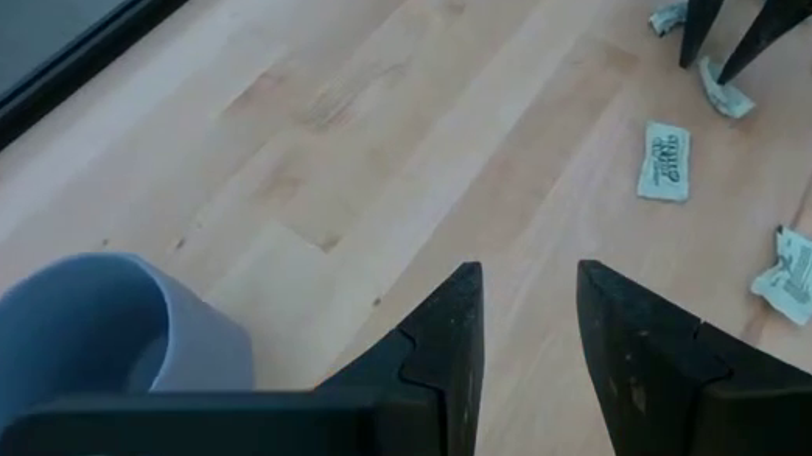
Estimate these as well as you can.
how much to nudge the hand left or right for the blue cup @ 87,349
left: 20.7 cm
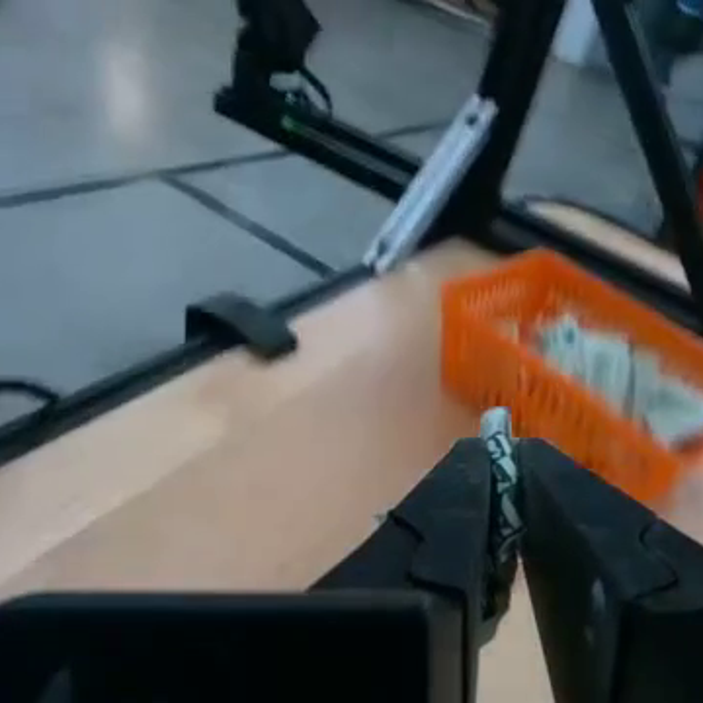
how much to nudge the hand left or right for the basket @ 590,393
right: 5.9 cm
